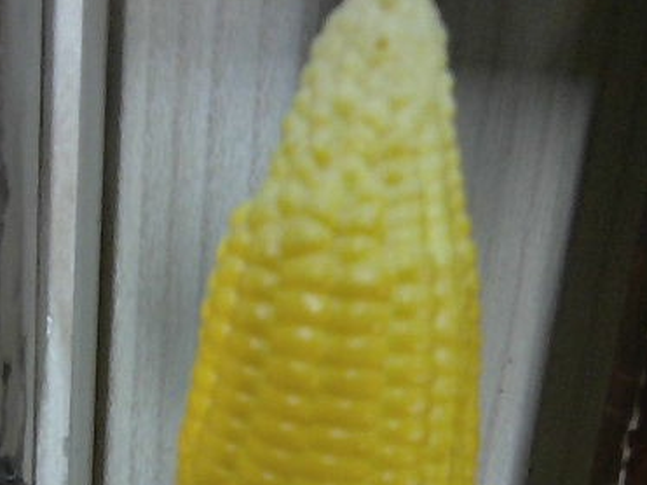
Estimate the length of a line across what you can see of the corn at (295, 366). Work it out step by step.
Real size ≈ 4.2 cm
Edges: (197, 358), (477, 382)
Size in pixels = √((477 − 197)² + (382 − 358)²) = 281 px
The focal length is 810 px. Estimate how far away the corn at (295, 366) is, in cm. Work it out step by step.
Depth = focal length × real size ÷ size in pixels = 810 × 4.2 ÷ 281 = 12.1 cm
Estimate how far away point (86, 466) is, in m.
0.18
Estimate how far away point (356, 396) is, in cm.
11.2
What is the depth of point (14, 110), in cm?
14.6
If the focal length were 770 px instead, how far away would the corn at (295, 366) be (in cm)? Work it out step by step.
Depth = focal length × real size ÷ size in pixels = 770 × 4.2 ÷ 281 = 11.5 cm
